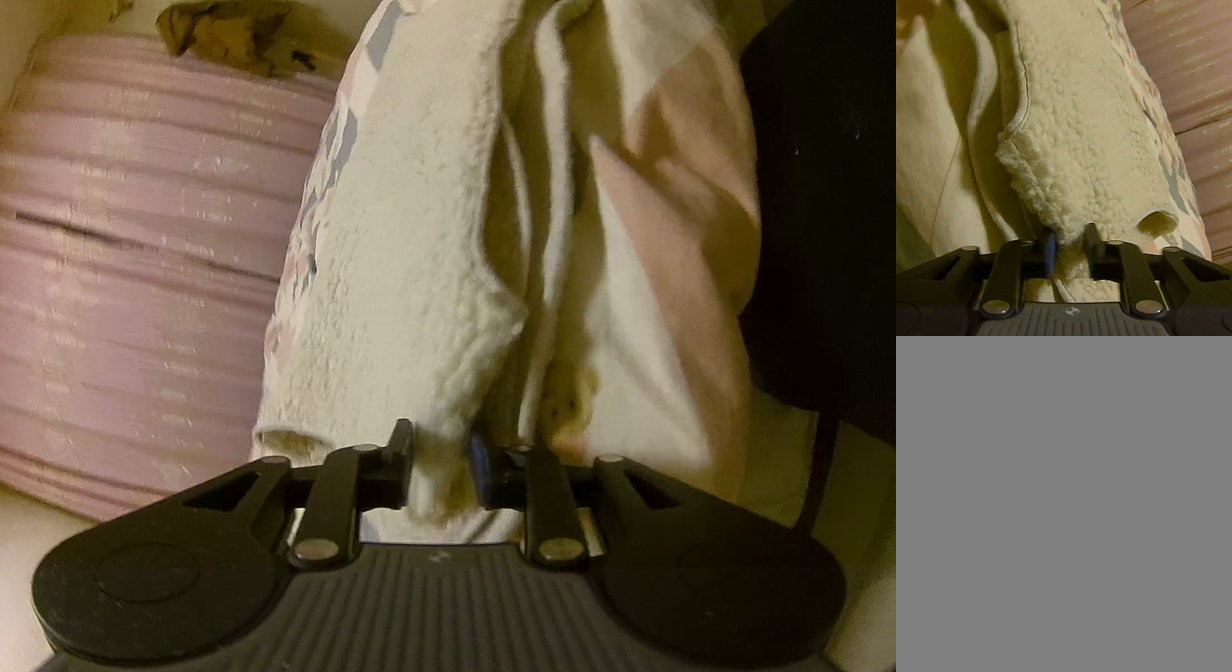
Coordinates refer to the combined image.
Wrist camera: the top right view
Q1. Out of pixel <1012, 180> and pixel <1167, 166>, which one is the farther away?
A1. pixel <1167, 166>

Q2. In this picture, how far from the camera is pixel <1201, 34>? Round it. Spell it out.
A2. one hundred sixty-four centimetres

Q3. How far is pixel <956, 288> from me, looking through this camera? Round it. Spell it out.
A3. six centimetres

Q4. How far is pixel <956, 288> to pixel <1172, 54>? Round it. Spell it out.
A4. two hundred sixteen centimetres

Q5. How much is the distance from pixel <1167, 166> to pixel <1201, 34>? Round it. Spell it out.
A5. one hundred fifty-six centimetres

